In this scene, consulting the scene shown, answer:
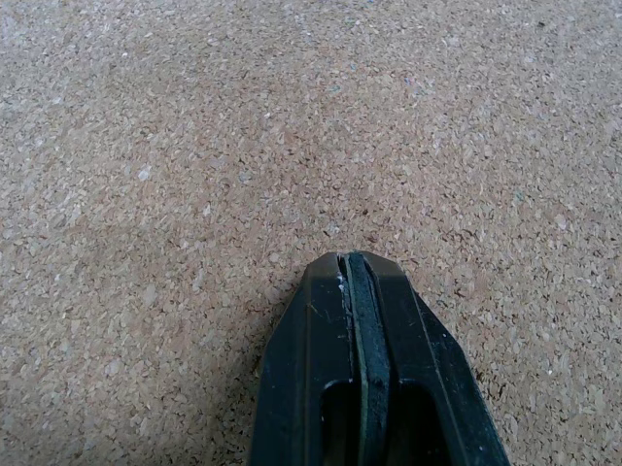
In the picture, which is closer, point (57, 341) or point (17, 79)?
point (57, 341)

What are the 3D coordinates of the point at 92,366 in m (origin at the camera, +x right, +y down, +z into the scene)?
(-0.055, 0.033, 0.096)

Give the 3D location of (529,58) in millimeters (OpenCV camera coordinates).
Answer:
(80, -65, 139)

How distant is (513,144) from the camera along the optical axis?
0.408ft

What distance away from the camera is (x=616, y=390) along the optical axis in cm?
9.5

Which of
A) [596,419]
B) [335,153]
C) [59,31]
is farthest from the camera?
[59,31]

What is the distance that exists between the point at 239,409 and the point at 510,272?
3.20 inches

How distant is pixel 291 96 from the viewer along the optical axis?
13.0 cm

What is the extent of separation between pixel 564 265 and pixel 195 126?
12.0 centimetres

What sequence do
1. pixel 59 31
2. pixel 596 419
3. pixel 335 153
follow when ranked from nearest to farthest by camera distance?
pixel 596 419
pixel 335 153
pixel 59 31

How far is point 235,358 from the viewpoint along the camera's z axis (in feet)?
0.318

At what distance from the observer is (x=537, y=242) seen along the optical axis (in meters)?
0.111

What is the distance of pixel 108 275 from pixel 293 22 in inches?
4.40

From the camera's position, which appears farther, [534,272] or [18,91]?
[18,91]

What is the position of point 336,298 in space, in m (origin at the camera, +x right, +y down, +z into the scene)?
(0.005, 0.012, 0.073)

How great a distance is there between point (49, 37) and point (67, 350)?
0.118 metres

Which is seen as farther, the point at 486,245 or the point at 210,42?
the point at 210,42

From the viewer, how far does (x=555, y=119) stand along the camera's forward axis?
12.8cm

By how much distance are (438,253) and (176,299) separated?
7.4 cm

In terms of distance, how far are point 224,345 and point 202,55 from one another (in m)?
0.103

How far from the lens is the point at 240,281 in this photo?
0.344 ft

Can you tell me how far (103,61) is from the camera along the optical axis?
0.447 ft

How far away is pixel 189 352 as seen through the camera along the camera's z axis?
0.097 m
